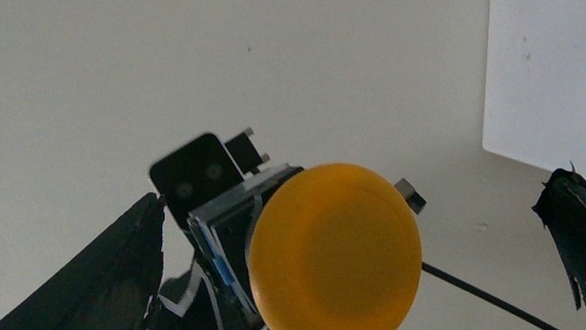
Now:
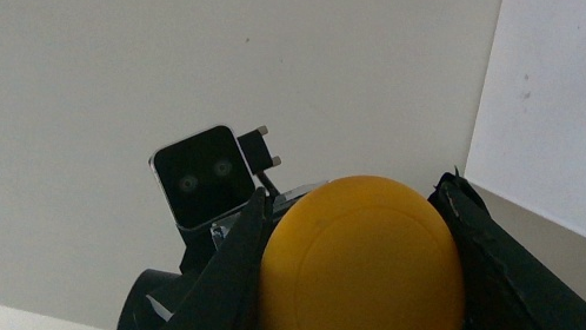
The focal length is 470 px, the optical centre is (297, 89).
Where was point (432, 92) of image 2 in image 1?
[437, 70]
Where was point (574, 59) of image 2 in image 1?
[565, 14]
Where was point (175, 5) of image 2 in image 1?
[174, 27]
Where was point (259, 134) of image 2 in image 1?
[245, 137]
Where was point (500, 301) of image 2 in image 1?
on the gripper
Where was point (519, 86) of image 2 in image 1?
[519, 49]
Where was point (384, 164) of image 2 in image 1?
[401, 148]
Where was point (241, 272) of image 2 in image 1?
on the gripper
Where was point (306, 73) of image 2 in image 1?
[310, 72]
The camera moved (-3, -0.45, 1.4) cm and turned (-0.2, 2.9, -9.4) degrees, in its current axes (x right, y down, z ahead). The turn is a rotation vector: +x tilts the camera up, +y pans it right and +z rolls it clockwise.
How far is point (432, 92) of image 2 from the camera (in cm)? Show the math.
Same point in image 1: (437, 70)
Lens distortion: small
Without the rotation = (437, 70) rotated by (0.2, -2.9, 9.4) degrees = (413, 90)
Parallax in x = 413 - 432 = -19 px
Pixels from centre = 413 - 297 = 116 px
Depth = (focal length * move right - pixels from centre * move ahead) / parallax = (470 * (-3) - 116 * 1.4) / (-19) = (-1410 - 162.4) / (-19) = -1572.4 / (-19) = 82.8 cm
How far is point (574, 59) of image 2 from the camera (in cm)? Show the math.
Same point in image 1: (565, 14)
Lens distortion: small
Without the rotation = (565, 14) rotated by (0.2, -2.9, 9.4) degrees = (543, 56)
Parallax in x = 543 - 574 = -31 px
Pixels from centre = 543 - 297 = 246 px
Depth = (focal length * move right - pixels from centre * move ahead) / parallax = (470 * (-3) - 246 * 1.4) / (-31) = (-1410 - 344.4) / (-31) = -1754.4 / (-31) = 56.6 cm
